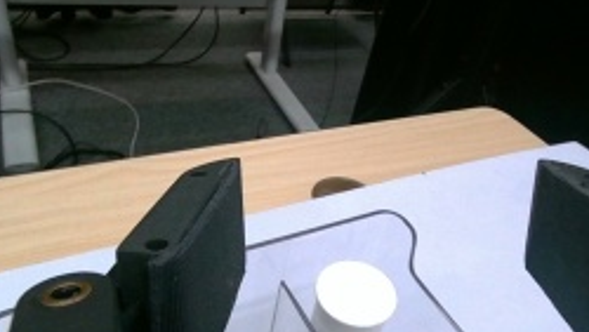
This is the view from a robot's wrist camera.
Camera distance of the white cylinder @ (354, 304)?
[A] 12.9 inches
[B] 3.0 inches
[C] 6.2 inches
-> [C]
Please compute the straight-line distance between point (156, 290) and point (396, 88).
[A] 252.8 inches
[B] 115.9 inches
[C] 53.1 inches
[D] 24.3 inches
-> [C]
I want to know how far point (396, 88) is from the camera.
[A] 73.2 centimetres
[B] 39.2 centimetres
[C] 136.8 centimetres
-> [C]
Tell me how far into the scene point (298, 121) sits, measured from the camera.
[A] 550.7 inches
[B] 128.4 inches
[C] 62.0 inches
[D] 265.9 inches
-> [C]
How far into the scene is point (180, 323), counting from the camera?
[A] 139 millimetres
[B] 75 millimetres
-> [B]
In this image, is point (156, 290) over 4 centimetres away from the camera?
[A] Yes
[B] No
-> [A]
